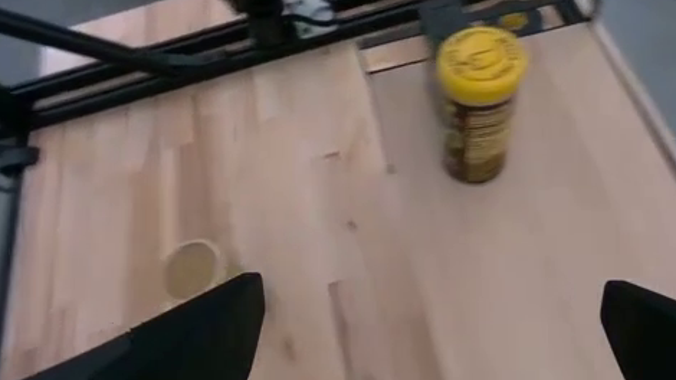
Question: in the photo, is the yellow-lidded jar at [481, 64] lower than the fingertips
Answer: No.

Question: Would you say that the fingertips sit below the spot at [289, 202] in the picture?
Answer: Yes.

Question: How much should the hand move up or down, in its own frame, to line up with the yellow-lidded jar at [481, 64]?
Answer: Up by 4.6 centimeters.

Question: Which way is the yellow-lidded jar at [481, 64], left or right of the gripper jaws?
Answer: Right.

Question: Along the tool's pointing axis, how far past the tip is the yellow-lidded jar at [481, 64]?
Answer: 17.7 centimeters.

